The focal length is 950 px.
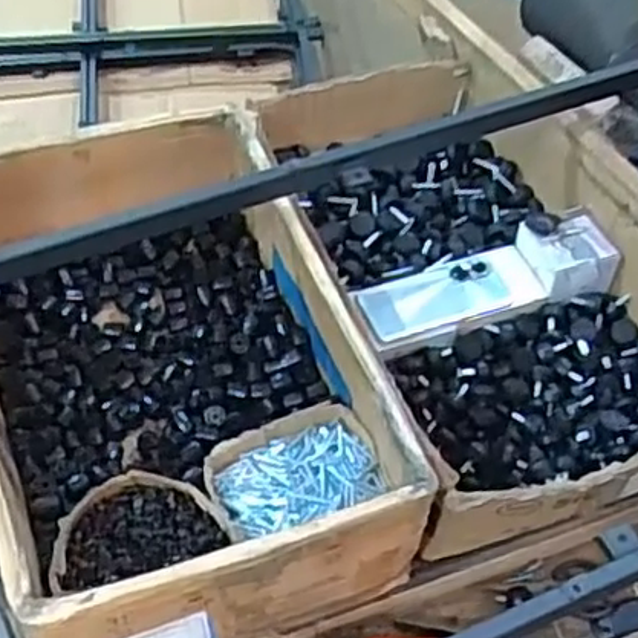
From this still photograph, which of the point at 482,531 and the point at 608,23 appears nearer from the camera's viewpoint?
the point at 482,531

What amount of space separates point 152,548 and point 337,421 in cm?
21.5

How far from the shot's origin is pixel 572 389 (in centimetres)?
100.8

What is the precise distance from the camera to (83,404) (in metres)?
0.98

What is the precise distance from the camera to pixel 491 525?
874 mm

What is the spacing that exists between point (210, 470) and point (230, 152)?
382 mm

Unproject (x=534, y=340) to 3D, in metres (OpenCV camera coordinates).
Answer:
(0.234, 0.024, 1.026)

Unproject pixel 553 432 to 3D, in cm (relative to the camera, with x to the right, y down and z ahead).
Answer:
(24.1, 11.7, 96.9)

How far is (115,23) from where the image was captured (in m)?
2.38

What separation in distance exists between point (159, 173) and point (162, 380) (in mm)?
234

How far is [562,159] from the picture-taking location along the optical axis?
1.10m

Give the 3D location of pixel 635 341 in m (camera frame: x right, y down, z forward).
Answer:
(0.346, 0.025, 1.033)

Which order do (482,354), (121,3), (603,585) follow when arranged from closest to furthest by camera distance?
(603,585)
(482,354)
(121,3)

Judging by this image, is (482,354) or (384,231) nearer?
(482,354)

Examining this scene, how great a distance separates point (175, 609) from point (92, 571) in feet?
0.39

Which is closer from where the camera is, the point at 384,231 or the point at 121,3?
the point at 384,231

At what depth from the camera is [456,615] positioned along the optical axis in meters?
0.93

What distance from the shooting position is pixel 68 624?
0.70 metres

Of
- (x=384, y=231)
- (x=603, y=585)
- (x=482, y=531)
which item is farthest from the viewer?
(x=384, y=231)

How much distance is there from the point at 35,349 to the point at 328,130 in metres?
0.45

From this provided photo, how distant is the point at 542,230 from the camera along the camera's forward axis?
1.04 meters

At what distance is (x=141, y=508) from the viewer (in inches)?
33.47

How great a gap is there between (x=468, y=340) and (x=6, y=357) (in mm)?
491
